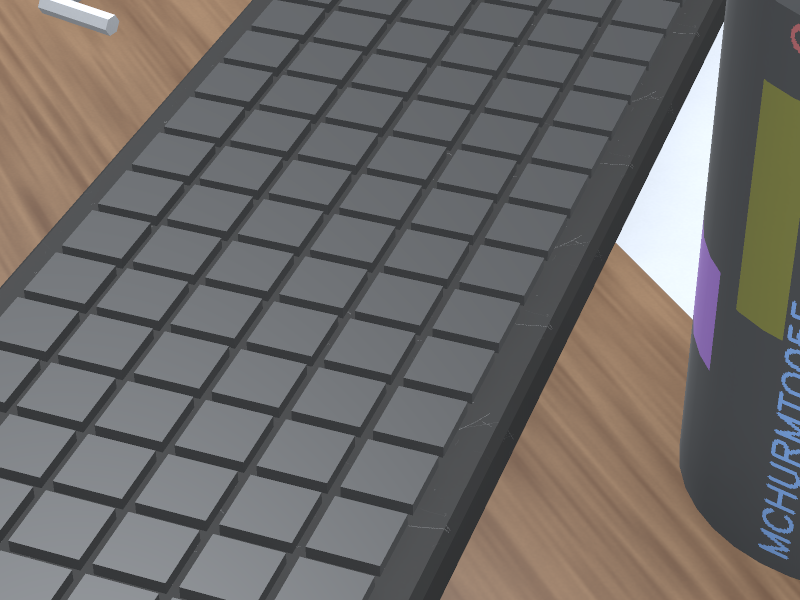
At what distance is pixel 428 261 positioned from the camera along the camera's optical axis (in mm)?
487

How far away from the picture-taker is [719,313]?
1.321 feet

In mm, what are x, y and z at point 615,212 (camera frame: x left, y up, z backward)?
(-54, 22, -512)

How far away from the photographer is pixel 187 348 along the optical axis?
1.513 ft

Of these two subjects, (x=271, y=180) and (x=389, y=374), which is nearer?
(x=389, y=374)

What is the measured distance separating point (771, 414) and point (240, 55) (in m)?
0.222

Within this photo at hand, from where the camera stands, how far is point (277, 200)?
51.1 centimetres

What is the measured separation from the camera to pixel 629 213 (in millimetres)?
529

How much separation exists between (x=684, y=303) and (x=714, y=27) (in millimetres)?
123

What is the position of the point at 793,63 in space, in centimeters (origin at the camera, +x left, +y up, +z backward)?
(-6.9, 4.1, -35.6)

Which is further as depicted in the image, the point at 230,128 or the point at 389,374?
the point at 230,128

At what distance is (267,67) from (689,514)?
190 mm

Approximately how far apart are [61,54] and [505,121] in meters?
0.144

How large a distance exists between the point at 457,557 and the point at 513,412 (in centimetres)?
4.0

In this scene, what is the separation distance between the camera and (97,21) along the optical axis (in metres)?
0.606

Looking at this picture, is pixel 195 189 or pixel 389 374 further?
pixel 195 189

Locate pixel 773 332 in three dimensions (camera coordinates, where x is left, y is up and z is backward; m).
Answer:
(-0.071, -0.006, -0.389)

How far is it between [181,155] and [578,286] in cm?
11.1

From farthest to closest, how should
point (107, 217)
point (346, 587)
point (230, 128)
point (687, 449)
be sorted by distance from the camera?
1. point (230, 128)
2. point (107, 217)
3. point (687, 449)
4. point (346, 587)

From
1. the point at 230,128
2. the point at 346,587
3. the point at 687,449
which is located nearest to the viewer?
the point at 346,587

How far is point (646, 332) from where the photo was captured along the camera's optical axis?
49.3cm

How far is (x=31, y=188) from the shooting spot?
54.3 centimetres

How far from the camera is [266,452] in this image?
433 millimetres
